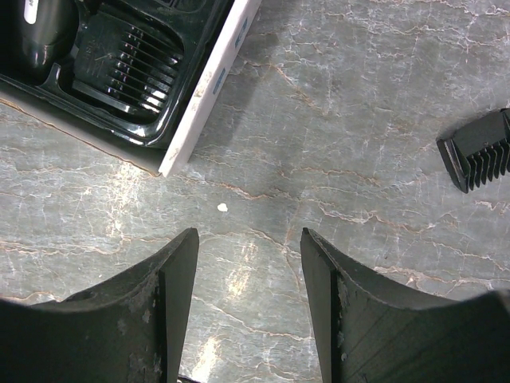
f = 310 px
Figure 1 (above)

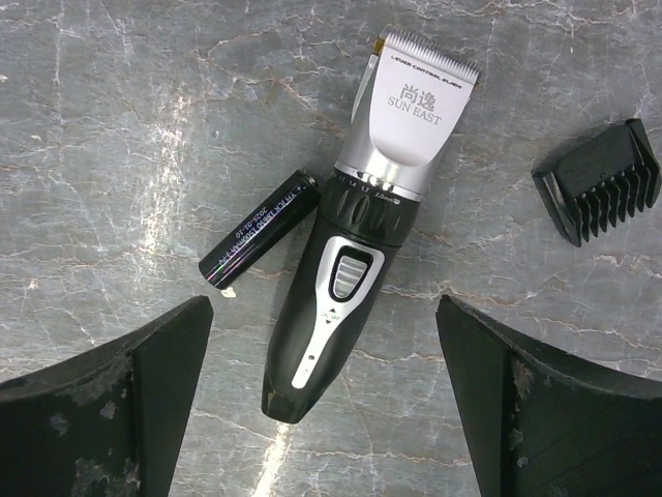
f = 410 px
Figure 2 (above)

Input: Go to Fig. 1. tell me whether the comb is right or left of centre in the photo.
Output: Right
